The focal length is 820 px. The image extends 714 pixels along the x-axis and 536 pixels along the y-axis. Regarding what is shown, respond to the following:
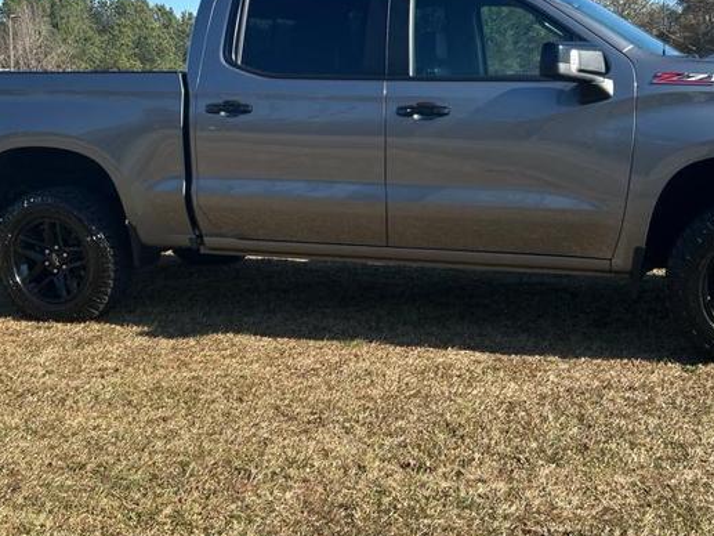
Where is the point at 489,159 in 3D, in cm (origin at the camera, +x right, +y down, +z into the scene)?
(66, -54, 400)

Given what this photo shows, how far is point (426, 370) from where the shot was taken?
388 centimetres

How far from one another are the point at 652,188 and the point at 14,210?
11.7 feet

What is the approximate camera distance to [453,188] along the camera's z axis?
4097mm

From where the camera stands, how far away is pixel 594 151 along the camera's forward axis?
3845mm

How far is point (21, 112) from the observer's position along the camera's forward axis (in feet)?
15.6

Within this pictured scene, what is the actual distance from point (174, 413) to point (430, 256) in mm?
1548

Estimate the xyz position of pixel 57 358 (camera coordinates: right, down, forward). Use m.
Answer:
(-1.52, 0.45, 4.24)

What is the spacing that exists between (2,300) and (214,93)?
2232 mm

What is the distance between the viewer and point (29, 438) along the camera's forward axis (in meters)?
3.28

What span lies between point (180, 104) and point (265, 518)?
2.60 m

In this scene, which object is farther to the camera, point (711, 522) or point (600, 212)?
point (600, 212)

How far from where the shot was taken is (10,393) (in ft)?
12.4

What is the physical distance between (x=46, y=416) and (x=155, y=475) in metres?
0.82

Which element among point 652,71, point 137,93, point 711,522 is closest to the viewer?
point 711,522

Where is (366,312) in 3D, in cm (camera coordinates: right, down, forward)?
(6, 26, 493)

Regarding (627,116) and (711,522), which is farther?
(627,116)

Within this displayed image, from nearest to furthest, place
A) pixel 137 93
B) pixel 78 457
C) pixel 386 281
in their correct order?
1. pixel 78 457
2. pixel 137 93
3. pixel 386 281

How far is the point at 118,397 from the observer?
12.1 feet

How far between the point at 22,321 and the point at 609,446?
352cm

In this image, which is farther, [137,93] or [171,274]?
[171,274]

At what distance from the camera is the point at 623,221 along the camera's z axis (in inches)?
153

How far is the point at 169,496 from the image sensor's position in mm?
2772
